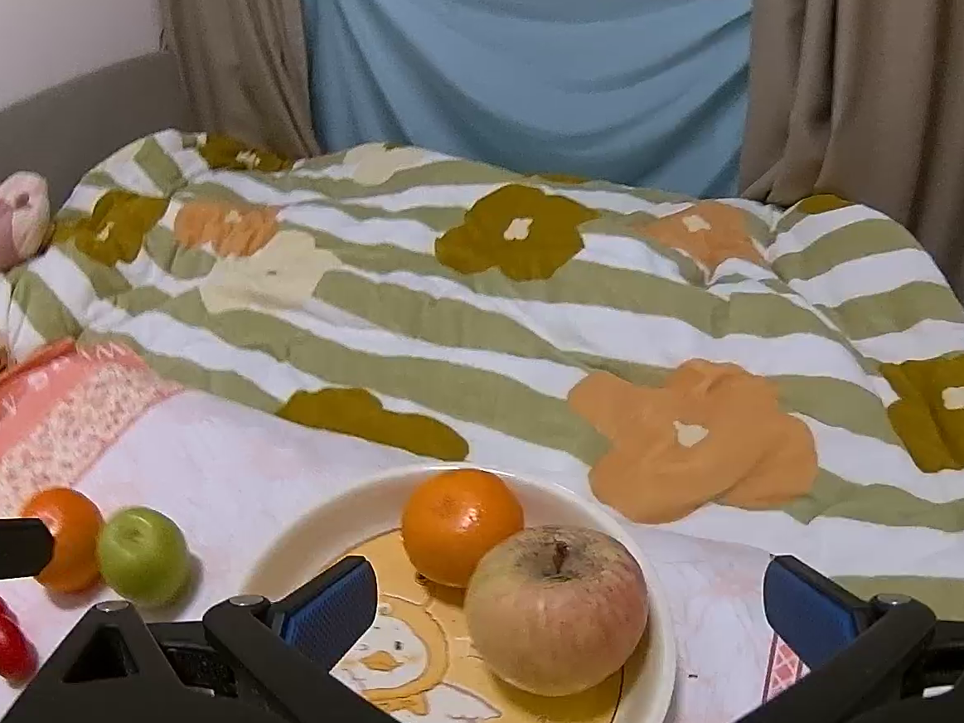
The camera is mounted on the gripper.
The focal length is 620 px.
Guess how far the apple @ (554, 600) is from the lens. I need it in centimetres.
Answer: Depth: 22.1cm.
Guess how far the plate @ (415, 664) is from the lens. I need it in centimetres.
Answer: Depth: 26.0cm.
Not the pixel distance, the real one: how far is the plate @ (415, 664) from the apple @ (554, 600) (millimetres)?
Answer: About 87mm, straight-line.
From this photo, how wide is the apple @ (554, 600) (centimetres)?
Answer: About 7.1cm across.
